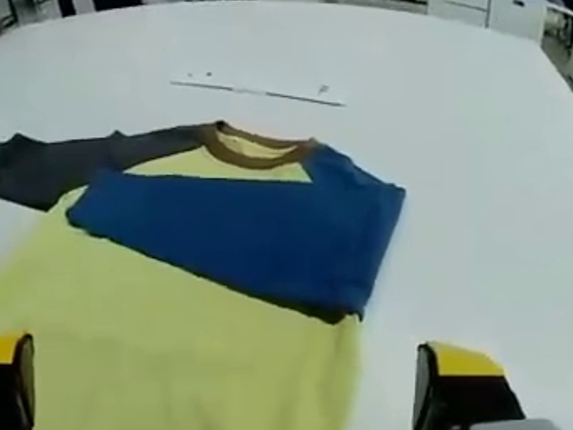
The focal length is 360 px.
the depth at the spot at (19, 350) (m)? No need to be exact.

0.08 meters

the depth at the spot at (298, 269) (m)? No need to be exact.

0.28 meters

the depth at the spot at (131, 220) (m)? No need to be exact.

0.32 meters

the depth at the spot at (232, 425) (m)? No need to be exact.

0.20 meters

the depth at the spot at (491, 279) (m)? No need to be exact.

0.27 meters

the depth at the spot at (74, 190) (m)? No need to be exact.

0.35 meters

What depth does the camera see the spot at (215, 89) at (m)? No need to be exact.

0.52 meters

